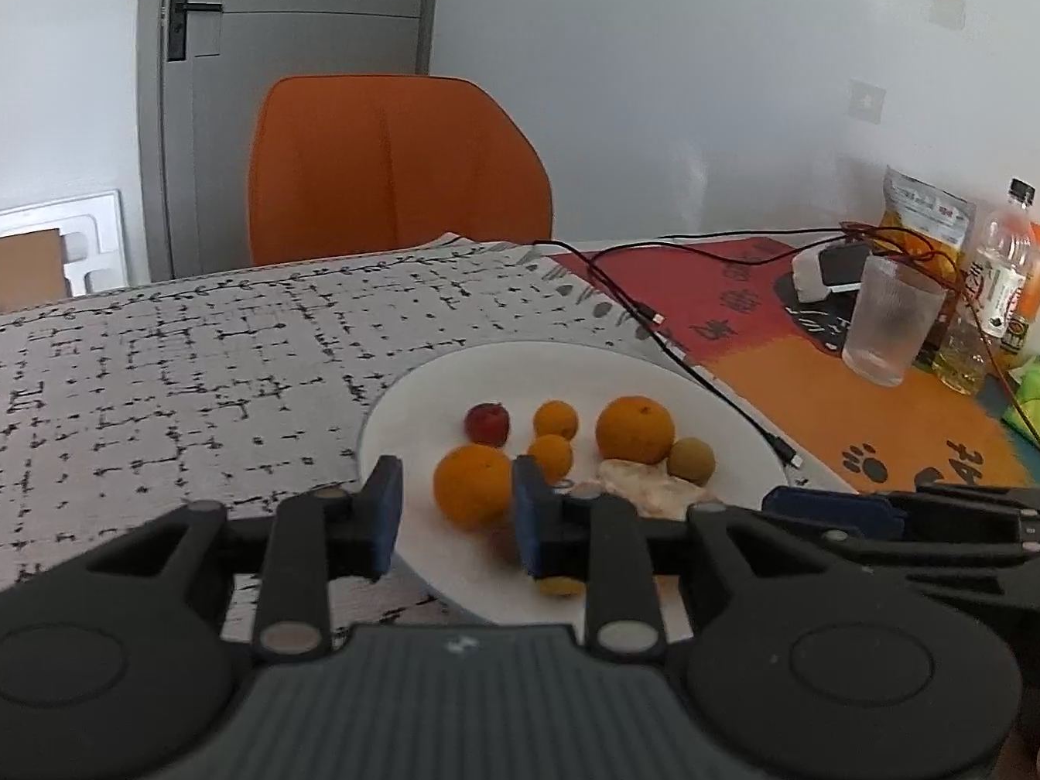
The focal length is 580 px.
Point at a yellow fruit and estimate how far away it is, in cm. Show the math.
Position in the image: (635, 429)
Endpoints: (635, 396), (635, 461)
Size in the image = 461 - 396 = 65 px
Real size ≈ 3.4 cm
Distance = focal length × real size / size in the image = 580 × 3.4 / 65 = 30.3 cm
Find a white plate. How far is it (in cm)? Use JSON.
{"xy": [416, 422], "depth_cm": 28.4}
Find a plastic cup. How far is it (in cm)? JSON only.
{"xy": [898, 299], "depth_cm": 39.6}
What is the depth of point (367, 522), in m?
0.099
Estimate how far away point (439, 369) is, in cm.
31.0
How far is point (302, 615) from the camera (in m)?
0.064
